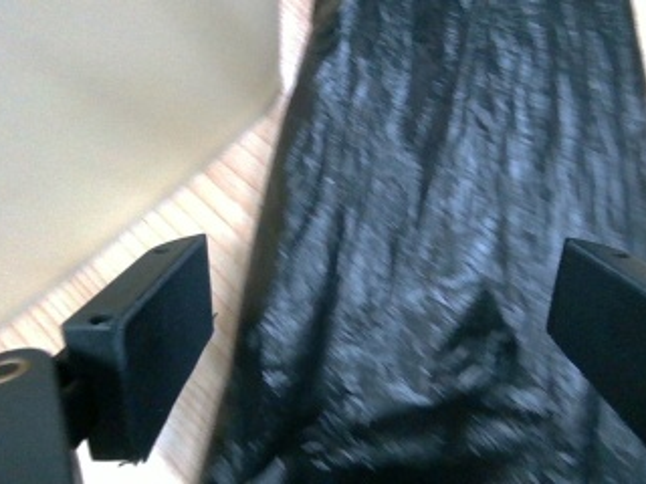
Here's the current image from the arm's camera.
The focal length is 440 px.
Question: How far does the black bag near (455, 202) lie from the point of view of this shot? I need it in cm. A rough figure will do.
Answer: Around 12 cm.

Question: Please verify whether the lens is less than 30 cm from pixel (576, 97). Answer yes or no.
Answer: Yes.

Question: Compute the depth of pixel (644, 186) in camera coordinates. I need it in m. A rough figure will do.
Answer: Around 0.13 m.

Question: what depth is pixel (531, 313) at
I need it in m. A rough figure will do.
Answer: Around 0.11 m.

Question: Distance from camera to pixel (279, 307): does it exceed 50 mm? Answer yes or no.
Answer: Yes.

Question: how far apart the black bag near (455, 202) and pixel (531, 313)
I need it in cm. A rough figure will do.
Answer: Around 4 cm.

